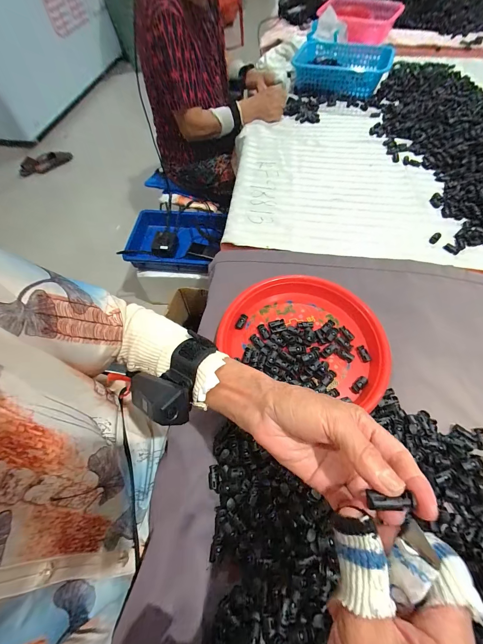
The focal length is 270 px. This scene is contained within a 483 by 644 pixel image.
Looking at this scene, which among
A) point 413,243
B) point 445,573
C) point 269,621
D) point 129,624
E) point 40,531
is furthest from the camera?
point 413,243

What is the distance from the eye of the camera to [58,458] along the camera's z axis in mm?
208

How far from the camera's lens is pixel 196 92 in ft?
2.35

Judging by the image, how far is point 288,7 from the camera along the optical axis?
1.23 metres

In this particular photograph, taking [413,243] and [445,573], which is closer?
[445,573]

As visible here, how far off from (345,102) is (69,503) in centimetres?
116.5

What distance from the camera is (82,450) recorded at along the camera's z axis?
0.23 meters

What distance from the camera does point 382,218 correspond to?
589 mm

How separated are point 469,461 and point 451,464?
0.90 inches

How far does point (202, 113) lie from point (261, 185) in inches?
12.55

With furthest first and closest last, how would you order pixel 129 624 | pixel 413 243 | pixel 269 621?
pixel 413 243
pixel 269 621
pixel 129 624

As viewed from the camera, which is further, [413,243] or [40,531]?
[413,243]

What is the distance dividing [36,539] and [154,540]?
0.13 meters

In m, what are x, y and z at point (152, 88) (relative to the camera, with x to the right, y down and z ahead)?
(-0.263, -0.687, 0.792)

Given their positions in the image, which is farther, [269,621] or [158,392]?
[269,621]

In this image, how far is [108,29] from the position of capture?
174.4 centimetres

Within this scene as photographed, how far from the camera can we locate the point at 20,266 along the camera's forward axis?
21.4 cm

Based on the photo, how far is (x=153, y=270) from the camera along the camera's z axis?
951 millimetres

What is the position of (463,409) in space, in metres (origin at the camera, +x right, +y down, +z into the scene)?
(0.317, 0.125, 0.383)

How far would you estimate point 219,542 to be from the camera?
1.004 feet

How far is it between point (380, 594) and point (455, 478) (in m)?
0.28

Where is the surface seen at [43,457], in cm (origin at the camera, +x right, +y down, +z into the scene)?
(-14.6, 10.0, 19.8)

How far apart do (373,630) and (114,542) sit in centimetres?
25.7
